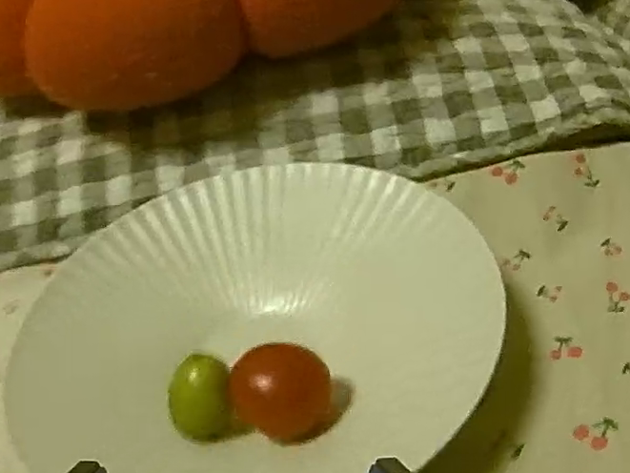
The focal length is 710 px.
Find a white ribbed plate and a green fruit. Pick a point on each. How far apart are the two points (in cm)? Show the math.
White ribbed plate: pixel (352, 262), depth ≈ 32.7 cm
Green fruit: pixel (198, 387), depth ≈ 28.1 cm
Gap across the image ≈ 8.6 cm
Depth gap = 32.7 - 28.1 = 4.6 cm
Total distance = √(gap across the image² + depth gap²) = √(8.6² + 4.6²) = 9.8 cm
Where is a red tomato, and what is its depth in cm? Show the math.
Location: (277, 383)
Edges: (229, 392), (331, 392)
Span in the image = 331 - 229 = 102 px
Actual span ≈ 4.0 cm
Distance from the camera = focal length · actual span / span in the image = 710 · 4.0 / 102 = 27.8 cm
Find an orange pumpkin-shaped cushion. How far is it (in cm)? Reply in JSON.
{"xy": [134, 9], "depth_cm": 35.4}
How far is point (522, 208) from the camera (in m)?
0.34
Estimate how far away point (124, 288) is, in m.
0.34
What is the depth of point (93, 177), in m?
0.41
